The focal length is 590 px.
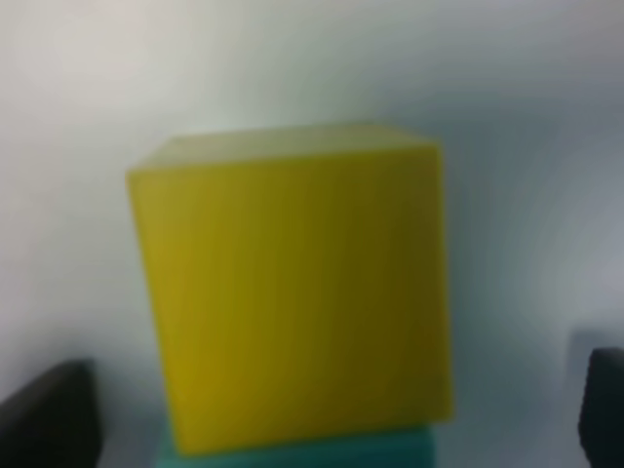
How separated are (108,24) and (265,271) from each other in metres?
0.055

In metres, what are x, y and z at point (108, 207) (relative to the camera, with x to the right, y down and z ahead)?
(-0.038, -0.005, 0.111)

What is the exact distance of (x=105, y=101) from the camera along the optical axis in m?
0.107

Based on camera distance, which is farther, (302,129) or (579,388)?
(579,388)

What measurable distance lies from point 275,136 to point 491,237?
2.01 inches

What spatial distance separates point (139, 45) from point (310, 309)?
0.057 meters

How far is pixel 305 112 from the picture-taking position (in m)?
0.111

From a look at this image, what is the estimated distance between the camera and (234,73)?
108 mm

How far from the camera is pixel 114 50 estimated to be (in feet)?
0.343

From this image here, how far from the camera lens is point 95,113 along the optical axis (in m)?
0.107

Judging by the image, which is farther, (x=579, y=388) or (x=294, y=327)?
(x=579, y=388)

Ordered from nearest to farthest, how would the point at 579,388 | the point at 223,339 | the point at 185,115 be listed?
the point at 223,339 < the point at 185,115 < the point at 579,388

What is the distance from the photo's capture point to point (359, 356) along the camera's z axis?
0.282 feet

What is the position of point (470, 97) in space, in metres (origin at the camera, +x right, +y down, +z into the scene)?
(0.030, -0.026, 0.115)

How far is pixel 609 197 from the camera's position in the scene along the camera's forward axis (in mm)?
123

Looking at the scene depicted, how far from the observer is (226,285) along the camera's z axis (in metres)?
0.080
